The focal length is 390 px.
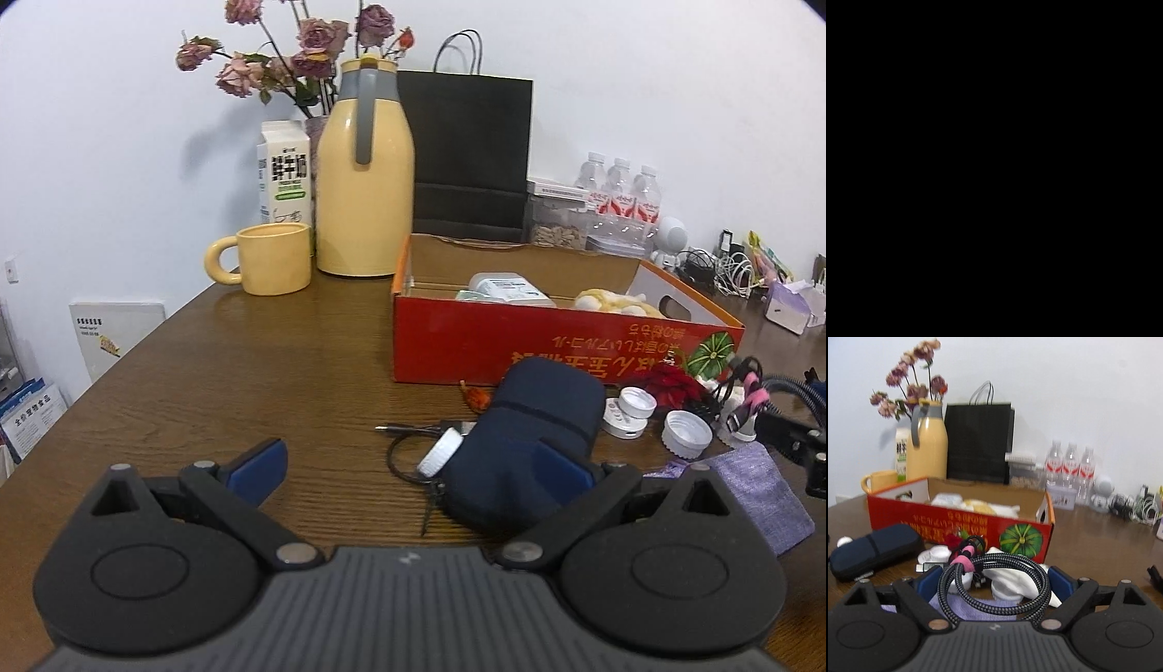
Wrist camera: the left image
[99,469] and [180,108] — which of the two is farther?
[180,108]

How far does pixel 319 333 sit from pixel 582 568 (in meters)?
0.339

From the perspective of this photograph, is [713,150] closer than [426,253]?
No

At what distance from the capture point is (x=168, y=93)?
591 millimetres

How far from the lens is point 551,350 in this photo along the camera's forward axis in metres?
0.271

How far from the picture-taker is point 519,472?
17.7 centimetres

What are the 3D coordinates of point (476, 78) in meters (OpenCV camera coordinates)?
(0.107, -0.431, 0.513)

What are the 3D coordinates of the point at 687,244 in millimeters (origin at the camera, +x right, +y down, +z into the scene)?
(645, -235, 707)

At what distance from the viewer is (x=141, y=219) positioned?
727 mm

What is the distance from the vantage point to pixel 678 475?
0.188 metres

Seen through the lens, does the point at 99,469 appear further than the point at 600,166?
No

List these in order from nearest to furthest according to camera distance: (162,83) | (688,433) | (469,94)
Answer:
(688,433)
(469,94)
(162,83)

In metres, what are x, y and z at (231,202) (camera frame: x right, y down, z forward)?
(-0.378, -0.302, 0.715)

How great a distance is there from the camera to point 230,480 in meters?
0.098

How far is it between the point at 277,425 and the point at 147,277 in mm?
822

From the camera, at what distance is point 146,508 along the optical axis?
2.59 inches

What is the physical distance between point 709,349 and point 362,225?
1.390ft

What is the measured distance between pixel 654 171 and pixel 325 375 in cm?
75.1

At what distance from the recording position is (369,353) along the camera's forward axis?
1.091ft

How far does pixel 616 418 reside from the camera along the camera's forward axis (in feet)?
0.792

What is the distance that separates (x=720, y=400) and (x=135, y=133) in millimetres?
1108

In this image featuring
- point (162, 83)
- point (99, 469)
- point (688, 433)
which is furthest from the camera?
point (162, 83)

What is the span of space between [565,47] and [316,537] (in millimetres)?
848
